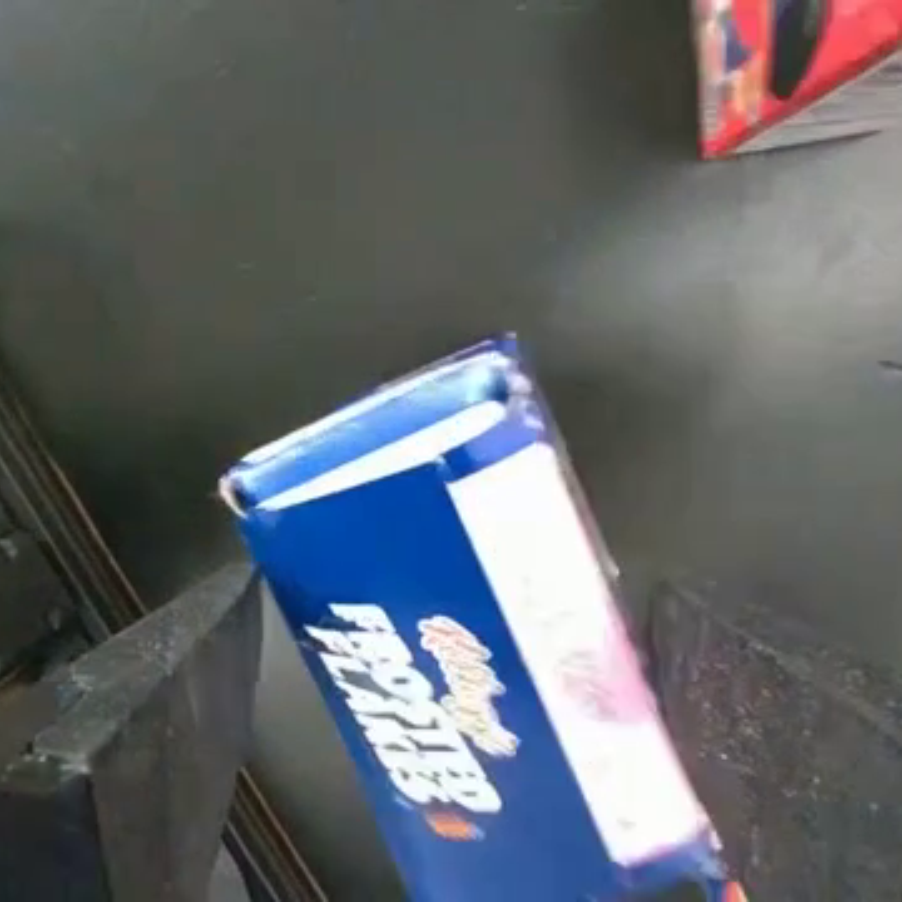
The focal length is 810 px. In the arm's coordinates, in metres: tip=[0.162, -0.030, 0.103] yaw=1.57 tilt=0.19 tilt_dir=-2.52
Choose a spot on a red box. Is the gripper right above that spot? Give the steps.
Red box: at (818, 66)
Going straight down, the gripper lands at: (458, 599)
Error right in the image ≈ 0.053 m
Error up in the image ≈ 0.074 m
Image right, in the arm's axes = (cos(yaw), sin(yaw)) = (cos(1.57), sin(1.57)) = (0.001, 1.000)
Image up, in the arm's axes = (-sin(yaw), cos(yaw)) = (-1.000, 0.001)
Move = error right × image right + error up × image up = 0.053 × (0.001, 1.000) + 0.074 × (-1.000, 0.001) = (-0.074, 0.053) m
New position = tip + move = (0.162, -0.030) + (-0.074, 0.053) = (0.088, 0.023) m
Distance to move = √((-0.074)² + 0.053²) = 0.091 m
Lined up (within 0.02 m)? 0.091 ≥ 0.02, so no
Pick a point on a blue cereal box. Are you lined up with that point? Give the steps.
Blue cereal box: at (417, 527)
Going straight down, the gripper lands at: (458, 599)
Error right in the image ≈ -0.005 m
Error up in the image ≈ 0.012 m
Image right, in the arm's axes = (cos(yaw), sin(yaw)) = (cos(1.57), sin(1.57)) = (0.001, 1.000)
Image up, in the arm's axes = (-sin(yaw), cos(yaw)) = (-1.000, 0.001)
Move = error right × image right + error up × image up = -0.005 × (0.001, 1.000) + 0.012 × (-1.000, 0.001) = (-0.012, -0.005) m
New position = tip + move = (0.162, -0.030) + (-0.012, -0.005) = (0.150, -0.035) m
Distance to move = √((-0.012)² + (-0.005)²) = 0.013 m
Lined up (within 0.02 m)? 0.013 < 0.02, so yes
